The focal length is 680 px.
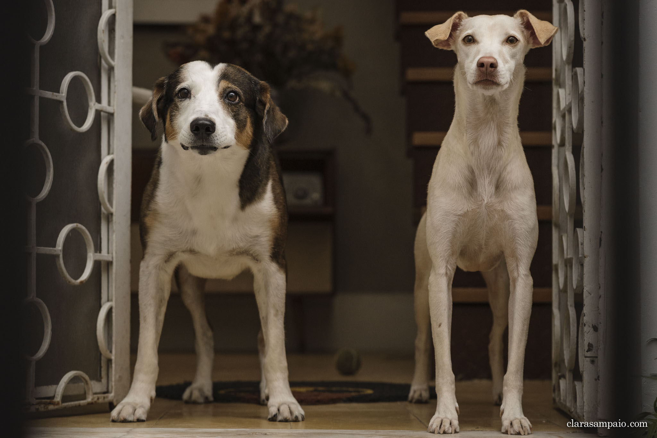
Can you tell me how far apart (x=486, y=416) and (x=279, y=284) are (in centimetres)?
85

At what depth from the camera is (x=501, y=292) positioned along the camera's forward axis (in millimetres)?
2580

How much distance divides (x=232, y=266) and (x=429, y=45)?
180 centimetres

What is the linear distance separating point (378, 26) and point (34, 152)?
3.69 meters

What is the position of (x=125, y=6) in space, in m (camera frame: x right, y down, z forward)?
(-0.78, -0.82, 2.62)

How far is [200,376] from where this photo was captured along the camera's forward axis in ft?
9.05

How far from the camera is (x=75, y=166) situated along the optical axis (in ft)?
7.94

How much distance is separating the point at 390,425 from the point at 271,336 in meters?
0.52

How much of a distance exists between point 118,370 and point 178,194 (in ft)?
2.33

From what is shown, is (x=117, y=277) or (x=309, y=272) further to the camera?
(x=309, y=272)

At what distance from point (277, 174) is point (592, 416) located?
1.40 m

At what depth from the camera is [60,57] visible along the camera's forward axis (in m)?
2.37

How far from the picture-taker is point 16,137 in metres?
1.38

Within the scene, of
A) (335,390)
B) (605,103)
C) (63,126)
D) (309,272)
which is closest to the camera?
(605,103)

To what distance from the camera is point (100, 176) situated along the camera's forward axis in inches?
97.3

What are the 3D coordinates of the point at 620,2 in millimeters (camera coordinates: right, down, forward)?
(838, -623, 1956)

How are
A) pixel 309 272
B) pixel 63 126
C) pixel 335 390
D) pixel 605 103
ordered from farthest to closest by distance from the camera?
pixel 309 272 → pixel 335 390 → pixel 63 126 → pixel 605 103

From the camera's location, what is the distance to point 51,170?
226 cm

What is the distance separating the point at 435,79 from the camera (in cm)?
348

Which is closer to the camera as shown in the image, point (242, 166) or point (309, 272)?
point (242, 166)

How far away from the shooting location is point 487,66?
1.98 meters

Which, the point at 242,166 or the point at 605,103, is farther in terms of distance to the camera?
the point at 242,166

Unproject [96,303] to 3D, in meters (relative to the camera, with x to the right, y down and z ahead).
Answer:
(-0.85, 0.31, 2.50)
